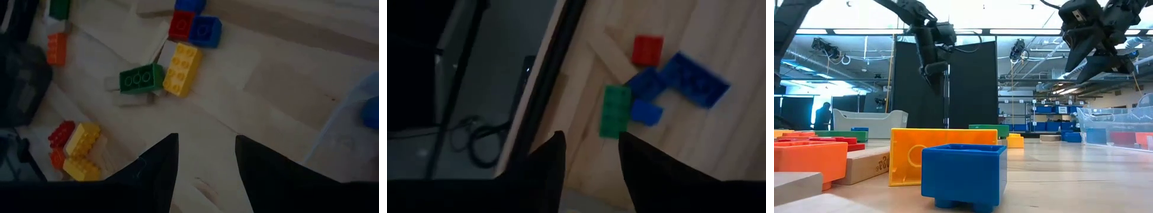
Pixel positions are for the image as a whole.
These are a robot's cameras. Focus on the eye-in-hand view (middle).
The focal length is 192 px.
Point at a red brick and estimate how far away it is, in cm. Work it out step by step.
Location: (647, 50)
Endpoints: (644, 67), (649, 35)
Size in the image = √((649 − 644)² + (67 − 35)²) = 32 px
Real size ≈ 3.6 cm
Distance = focal length × real size ÷ size in the image = 192 × 3.6 ÷ 32 = 21.6 cm
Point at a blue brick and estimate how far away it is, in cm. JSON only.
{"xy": [695, 80], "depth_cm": 20.5}
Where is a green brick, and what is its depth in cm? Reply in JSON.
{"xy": [616, 110], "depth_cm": 22.6}
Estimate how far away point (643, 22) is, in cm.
23.8
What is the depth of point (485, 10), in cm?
130.0
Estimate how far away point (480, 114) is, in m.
1.319
